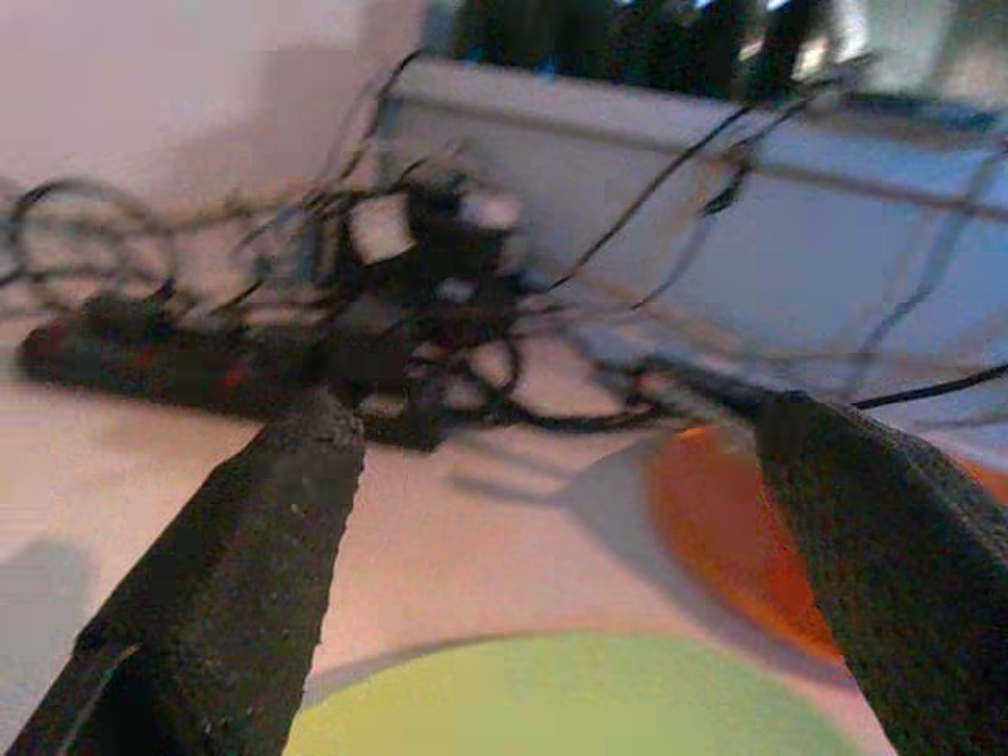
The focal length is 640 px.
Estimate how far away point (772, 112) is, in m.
0.472
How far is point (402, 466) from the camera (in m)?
0.366
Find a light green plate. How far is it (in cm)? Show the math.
Location: (481, 720)
Endpoints: (334, 695), (791, 695)
Span in pixels = 791 - 334 = 457 px
Real span ≈ 15.1 cm
Distance = focal length * real span / span in pixels = 640 * 15.1 / 457 = 21.1 cm
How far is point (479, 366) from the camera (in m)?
0.481
